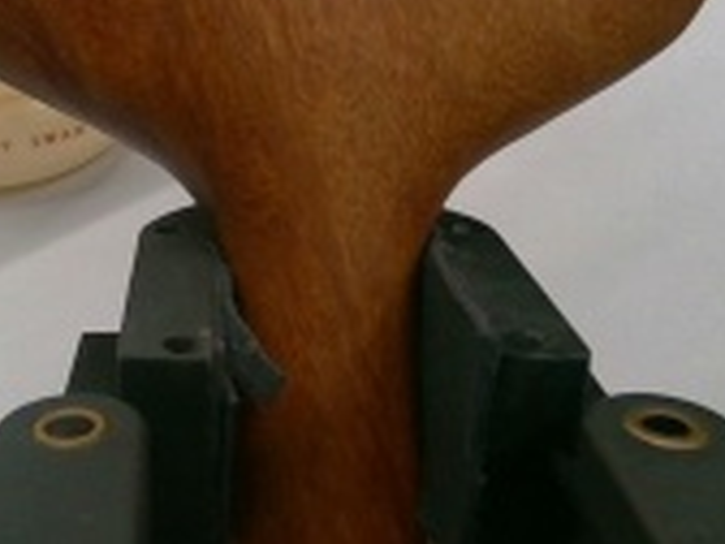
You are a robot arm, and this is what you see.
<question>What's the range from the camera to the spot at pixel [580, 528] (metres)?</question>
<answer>0.075 m</answer>
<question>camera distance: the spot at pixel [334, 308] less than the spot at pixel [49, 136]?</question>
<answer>Yes</answer>
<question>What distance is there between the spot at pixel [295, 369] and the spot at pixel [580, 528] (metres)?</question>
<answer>0.025 m</answer>
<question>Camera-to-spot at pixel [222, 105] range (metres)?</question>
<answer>0.076 m</answer>
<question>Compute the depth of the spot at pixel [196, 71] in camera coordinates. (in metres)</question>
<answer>0.075 m</answer>
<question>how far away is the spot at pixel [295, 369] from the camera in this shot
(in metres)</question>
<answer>0.079 m</answer>
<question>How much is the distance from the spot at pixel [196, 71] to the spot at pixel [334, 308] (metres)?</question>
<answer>0.023 m</answer>
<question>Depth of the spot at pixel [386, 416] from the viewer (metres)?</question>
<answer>0.082 m</answer>
